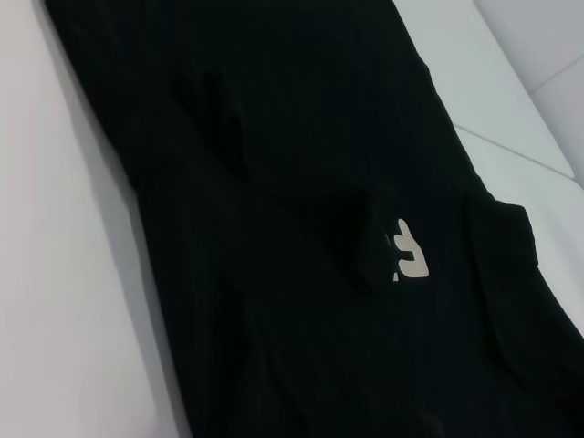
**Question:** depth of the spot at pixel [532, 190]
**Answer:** 699 mm or so.

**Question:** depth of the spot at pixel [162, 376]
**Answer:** 223 mm or so.

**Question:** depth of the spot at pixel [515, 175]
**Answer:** 679 mm or so.

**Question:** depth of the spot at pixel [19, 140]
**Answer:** 232 mm or so.

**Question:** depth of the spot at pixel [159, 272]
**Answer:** 243 mm or so.

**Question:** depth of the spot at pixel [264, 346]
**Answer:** 260 mm or so.

